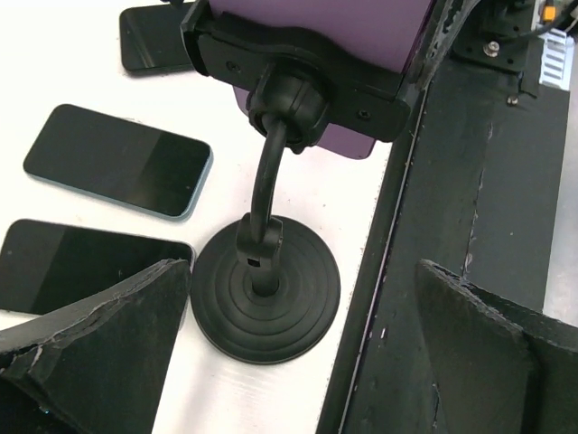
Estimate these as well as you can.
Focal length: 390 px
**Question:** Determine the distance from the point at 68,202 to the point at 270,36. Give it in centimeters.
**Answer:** 27.0

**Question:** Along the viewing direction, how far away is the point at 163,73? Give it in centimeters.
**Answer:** 36.0

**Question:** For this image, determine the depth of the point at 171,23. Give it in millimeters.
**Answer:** 369

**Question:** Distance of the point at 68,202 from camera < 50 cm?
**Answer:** Yes

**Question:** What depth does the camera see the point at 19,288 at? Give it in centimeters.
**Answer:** 29.9

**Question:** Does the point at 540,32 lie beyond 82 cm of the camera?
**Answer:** No

